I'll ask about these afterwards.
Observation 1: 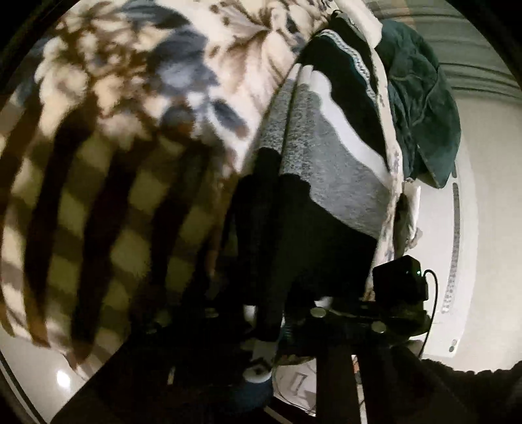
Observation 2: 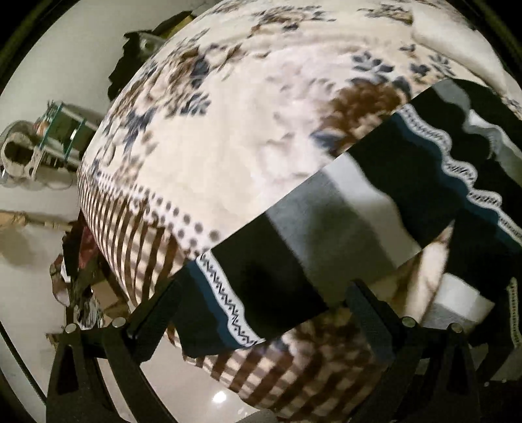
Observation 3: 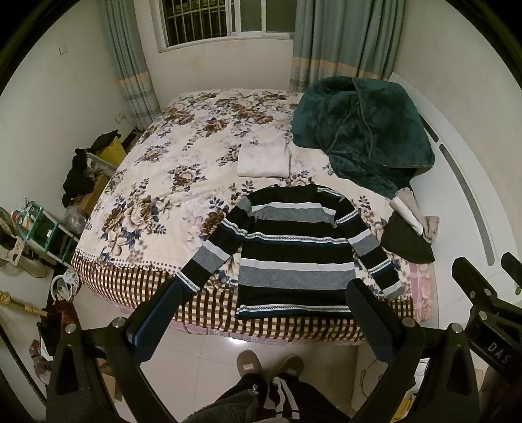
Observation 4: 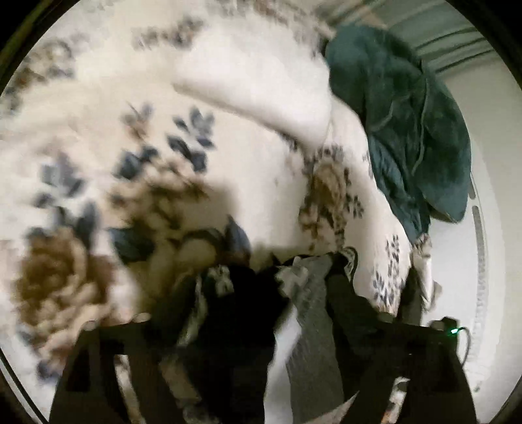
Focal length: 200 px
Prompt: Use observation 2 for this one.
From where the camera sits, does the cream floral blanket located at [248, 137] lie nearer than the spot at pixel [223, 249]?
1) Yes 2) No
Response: 2

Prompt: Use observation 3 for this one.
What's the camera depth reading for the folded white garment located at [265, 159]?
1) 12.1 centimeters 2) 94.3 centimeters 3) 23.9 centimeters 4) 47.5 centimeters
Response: 2

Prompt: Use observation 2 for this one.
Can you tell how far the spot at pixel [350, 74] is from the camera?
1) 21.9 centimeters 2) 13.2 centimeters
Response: 1

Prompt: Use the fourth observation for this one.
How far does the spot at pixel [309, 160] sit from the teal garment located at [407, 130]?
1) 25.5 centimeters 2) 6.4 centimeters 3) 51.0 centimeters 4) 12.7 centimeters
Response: 3

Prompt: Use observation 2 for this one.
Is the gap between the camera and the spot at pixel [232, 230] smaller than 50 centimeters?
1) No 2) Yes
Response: 2

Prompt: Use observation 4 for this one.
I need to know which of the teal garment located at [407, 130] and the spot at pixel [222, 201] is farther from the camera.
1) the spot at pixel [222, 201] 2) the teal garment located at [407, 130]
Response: 2

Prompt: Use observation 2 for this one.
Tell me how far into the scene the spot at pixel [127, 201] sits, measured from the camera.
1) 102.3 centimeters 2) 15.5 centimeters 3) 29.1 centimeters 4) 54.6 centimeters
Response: 3

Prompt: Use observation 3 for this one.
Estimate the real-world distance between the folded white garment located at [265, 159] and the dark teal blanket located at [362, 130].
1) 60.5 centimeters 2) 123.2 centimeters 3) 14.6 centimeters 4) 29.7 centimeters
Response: 1

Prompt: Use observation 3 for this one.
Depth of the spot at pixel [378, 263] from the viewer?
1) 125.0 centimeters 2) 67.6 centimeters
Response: 2

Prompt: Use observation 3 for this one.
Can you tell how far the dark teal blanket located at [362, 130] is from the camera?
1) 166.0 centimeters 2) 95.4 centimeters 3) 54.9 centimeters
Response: 2

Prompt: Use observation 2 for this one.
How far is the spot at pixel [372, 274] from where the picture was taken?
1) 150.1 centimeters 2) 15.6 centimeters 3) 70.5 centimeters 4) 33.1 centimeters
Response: 2

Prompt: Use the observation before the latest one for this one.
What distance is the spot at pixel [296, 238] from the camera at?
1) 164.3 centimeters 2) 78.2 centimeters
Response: 2

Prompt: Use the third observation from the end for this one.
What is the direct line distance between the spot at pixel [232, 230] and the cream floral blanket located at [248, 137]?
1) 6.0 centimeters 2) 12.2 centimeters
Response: 2

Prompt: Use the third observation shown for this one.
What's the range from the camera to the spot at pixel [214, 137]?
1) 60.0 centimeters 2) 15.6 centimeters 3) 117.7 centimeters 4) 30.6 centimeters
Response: 3

